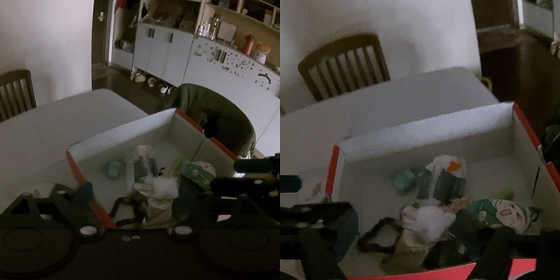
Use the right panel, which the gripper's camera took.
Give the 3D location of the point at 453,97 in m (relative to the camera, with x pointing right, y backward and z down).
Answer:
(0.078, -0.553, -0.099)

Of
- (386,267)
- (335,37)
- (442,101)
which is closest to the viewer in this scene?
(386,267)

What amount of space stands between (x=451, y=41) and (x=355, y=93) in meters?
0.84

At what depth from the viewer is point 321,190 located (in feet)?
1.40

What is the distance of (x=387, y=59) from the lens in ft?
4.21

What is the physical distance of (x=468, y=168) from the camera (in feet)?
1.28

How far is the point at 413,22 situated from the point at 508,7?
194.0 cm

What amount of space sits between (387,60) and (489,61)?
46.34 inches

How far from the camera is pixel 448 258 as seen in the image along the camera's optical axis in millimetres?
250

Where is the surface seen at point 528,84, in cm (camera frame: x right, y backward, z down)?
(84.7, -173.6, -44.7)

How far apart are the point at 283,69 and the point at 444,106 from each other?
107.9 cm

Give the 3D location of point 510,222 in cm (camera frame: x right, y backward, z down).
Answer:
(9.3, -22.6, 8.2)

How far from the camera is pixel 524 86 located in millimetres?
1717

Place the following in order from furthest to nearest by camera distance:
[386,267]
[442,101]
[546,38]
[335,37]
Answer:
1. [546,38]
2. [335,37]
3. [442,101]
4. [386,267]

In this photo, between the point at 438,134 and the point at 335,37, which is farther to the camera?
the point at 335,37

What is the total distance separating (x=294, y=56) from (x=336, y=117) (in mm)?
815

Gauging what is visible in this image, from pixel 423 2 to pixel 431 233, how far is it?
118.9 cm

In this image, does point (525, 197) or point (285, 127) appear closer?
point (525, 197)

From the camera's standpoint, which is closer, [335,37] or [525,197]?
[525,197]

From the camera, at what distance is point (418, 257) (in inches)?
10.41

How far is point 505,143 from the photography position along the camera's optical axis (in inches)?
14.81

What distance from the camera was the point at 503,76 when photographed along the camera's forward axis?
6.131 feet

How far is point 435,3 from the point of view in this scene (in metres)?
1.14
